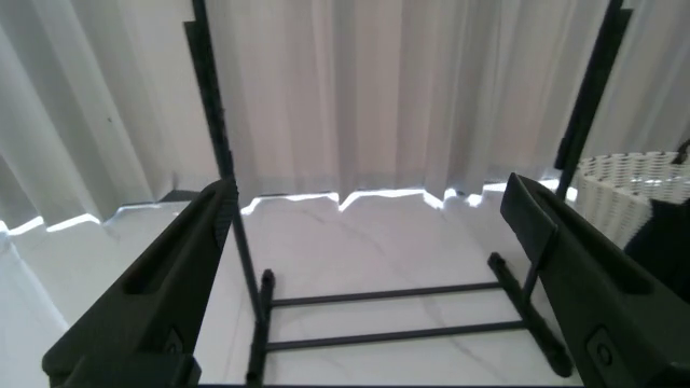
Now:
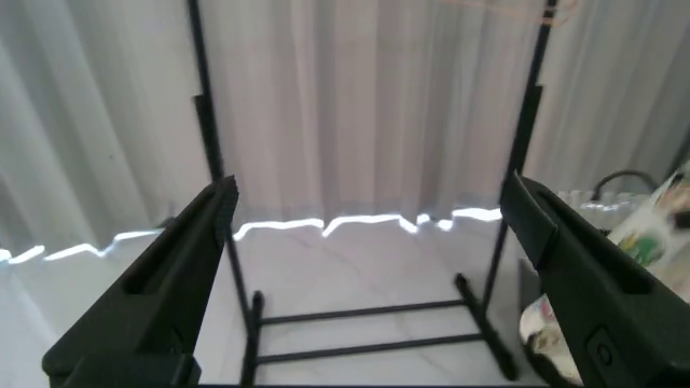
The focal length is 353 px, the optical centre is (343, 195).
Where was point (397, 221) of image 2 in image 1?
[421, 196]
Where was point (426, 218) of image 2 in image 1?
[452, 192]
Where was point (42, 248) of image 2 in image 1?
[42, 219]
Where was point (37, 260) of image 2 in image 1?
[37, 231]
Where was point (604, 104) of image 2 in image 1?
[671, 59]
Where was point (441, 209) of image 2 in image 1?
[471, 183]
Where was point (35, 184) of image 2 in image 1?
[27, 151]
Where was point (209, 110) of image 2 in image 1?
[205, 43]
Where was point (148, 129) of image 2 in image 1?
[147, 91]
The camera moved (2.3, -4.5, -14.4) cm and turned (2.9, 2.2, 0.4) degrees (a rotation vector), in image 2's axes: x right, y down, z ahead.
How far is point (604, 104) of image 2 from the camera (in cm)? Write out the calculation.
Match in image 1: (671, 59)
Lens distortion: small
With the camera's turn undone = (671, 59) rotated by (-2.9, -2.2, -0.4) degrees = (640, 81)
Shift in x = 640 - 604 = 36 px
Pixels from centre = 640 - 343 = 297 px
Depth = (focal length · move right - pixels from centre · move ahead) / shift = (353 · 2.3 - 297 · (-14.4)) / 36 = (811.9 - (-4276.8)) / 36 = 5088.7 / 36 = 141.4 cm
